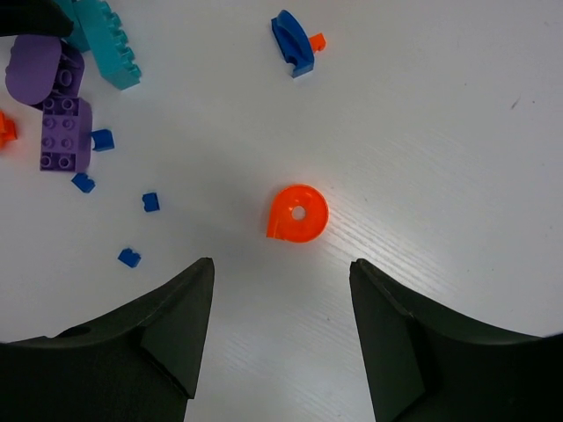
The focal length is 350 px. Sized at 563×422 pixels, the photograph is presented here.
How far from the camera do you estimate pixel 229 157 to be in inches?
11.78

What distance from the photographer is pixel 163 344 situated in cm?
8.7

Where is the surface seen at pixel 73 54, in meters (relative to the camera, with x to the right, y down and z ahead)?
(-0.182, -0.137, 0.290)

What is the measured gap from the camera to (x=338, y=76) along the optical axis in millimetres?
297

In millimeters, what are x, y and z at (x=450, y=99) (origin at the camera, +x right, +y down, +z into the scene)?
(140, -100, 296)

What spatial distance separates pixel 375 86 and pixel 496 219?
15.5cm

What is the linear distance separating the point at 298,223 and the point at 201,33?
0.19 meters

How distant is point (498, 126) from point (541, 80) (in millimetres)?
54

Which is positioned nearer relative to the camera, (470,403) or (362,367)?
(470,403)

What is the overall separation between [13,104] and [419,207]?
367 mm

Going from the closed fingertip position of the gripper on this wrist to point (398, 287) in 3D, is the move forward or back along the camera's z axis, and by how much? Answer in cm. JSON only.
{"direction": "back", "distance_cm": 4.2}

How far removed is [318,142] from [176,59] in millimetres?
144

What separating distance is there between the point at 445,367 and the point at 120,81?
31.3 cm

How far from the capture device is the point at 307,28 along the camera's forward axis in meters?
0.30

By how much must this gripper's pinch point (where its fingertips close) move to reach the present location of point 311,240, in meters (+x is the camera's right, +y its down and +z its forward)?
(0.023, 0.000, 0.150)

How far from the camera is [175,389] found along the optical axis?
0.10m

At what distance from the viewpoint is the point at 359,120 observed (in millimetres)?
297

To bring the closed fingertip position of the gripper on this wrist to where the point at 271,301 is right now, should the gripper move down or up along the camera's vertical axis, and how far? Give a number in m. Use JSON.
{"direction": "down", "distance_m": 0.054}

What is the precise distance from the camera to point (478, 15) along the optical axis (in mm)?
295

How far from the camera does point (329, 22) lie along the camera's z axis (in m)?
0.30

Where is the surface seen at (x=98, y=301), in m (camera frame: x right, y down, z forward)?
(-0.166, 0.076, 0.302)

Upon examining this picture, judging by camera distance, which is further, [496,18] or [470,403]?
[496,18]

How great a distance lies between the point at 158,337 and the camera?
83 mm

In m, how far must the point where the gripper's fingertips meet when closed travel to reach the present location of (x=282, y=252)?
0.15

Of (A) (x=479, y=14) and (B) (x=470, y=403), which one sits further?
(A) (x=479, y=14)
